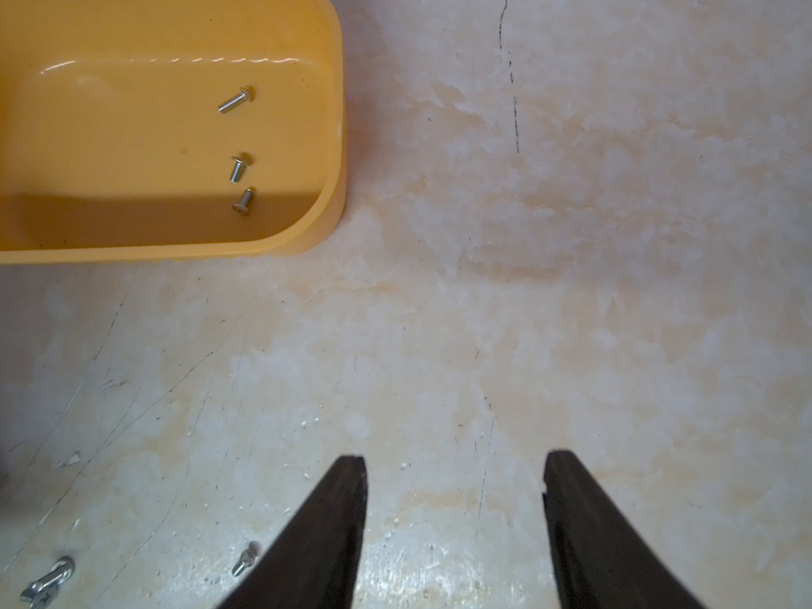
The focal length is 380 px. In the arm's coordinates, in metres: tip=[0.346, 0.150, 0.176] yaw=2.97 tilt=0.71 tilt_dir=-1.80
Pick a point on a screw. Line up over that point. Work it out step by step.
Screw: at (243, 96)
Where the gripper would land: (439, 413)
Error right in the image: about -0.144 m
Error up in the image: about 0.203 m
Image right, in the arm's axes = (cos(yaw), sin(yaw)) = (cos(2.97), sin(2.97)) = (-0.985, 0.171)
Image up, in the arm's axes = (-sin(yaw), cos(yaw)) = (-0.171, -0.985)
Move = error right * image right + error up * image up = -0.144 * (-0.985, 0.171) + 0.203 * (-0.171, -0.985) = (0.107, -0.225) m
Target = tip + move = (0.346, 0.150) + (0.107, -0.225) = (0.453, -0.075) m
Distance to move = sqrt(0.107^2 + (-0.225)^2) = 0.249 m
Lined up already (within 0.02 m)? 0.249 >= 0.02, so no
